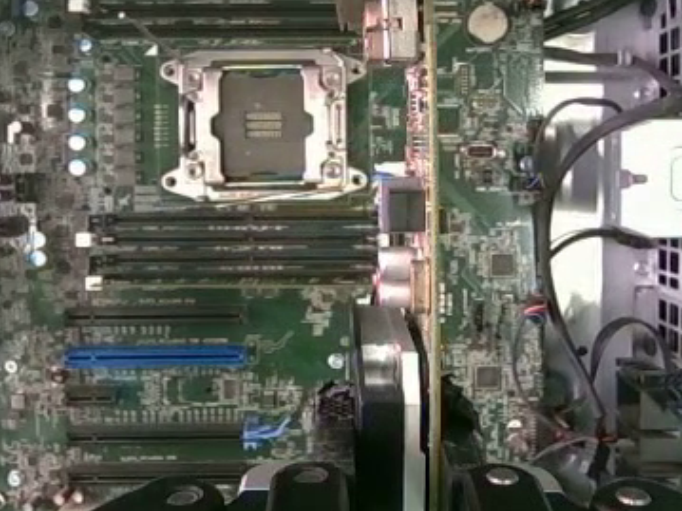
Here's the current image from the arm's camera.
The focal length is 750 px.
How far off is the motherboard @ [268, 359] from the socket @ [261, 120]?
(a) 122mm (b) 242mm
(a) 122mm
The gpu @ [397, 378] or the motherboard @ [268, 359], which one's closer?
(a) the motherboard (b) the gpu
(b) the gpu
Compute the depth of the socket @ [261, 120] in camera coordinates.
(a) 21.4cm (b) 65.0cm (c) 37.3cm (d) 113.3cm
(c) 37.3cm
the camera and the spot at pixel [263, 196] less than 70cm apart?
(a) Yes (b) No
(a) Yes
